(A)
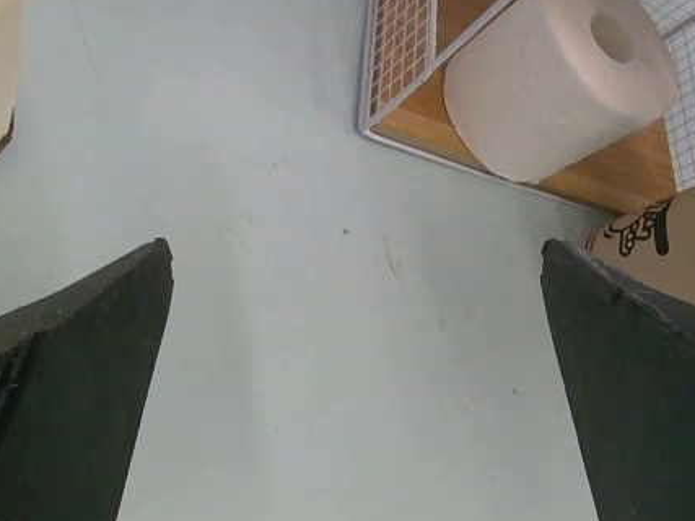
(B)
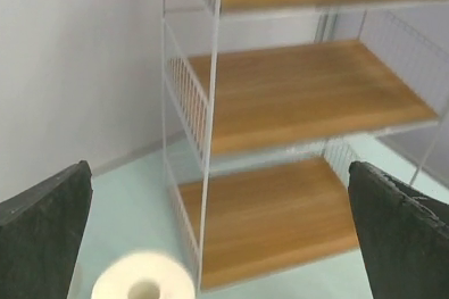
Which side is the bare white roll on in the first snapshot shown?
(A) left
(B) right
(B)

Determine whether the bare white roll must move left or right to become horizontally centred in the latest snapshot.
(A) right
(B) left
(A)

